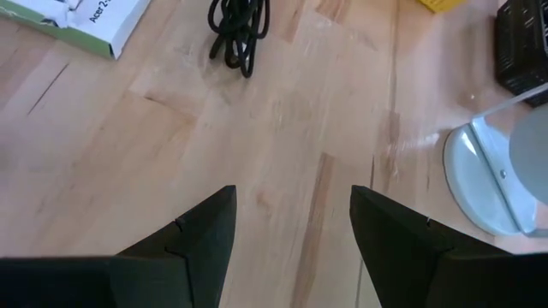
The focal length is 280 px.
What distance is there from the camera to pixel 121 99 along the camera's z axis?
0.523ft

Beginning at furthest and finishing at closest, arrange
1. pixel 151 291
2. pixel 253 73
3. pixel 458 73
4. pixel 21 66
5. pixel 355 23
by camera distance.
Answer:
pixel 458 73
pixel 355 23
pixel 253 73
pixel 21 66
pixel 151 291

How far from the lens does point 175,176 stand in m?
0.16

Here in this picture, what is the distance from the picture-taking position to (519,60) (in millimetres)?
291

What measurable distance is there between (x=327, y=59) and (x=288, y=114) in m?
0.07

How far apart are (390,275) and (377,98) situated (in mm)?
185

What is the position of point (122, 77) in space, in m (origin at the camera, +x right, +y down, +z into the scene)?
(-0.089, -0.045, 0.164)

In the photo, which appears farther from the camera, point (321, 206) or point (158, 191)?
point (321, 206)

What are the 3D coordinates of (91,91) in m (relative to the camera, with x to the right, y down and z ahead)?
(-0.102, -0.035, 0.155)

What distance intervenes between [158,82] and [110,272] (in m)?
0.16

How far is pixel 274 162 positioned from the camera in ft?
0.60

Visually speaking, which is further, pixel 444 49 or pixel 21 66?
pixel 444 49

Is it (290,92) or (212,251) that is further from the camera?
(290,92)

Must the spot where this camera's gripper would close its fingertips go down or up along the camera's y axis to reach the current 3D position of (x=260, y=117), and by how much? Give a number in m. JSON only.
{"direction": "up", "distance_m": 0.042}

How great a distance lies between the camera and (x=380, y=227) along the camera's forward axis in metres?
0.08

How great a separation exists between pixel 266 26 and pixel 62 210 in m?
0.18

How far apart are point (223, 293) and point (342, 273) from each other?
2.95 inches

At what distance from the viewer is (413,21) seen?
291 mm

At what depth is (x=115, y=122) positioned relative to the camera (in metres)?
0.15

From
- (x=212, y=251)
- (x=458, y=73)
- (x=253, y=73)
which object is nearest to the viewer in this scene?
(x=212, y=251)

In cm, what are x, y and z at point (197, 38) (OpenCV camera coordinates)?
(-5.2, -7.8, 19.0)

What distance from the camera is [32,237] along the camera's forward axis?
0.415 ft

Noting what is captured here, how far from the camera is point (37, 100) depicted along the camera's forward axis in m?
0.14

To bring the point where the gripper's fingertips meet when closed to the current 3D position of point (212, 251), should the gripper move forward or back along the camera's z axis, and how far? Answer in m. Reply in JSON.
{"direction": "back", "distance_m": 0.034}

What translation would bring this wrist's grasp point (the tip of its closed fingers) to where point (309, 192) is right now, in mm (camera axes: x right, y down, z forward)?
(14, 8, 75)

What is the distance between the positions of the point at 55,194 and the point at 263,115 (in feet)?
0.40

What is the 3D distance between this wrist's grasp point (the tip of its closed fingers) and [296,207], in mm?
71
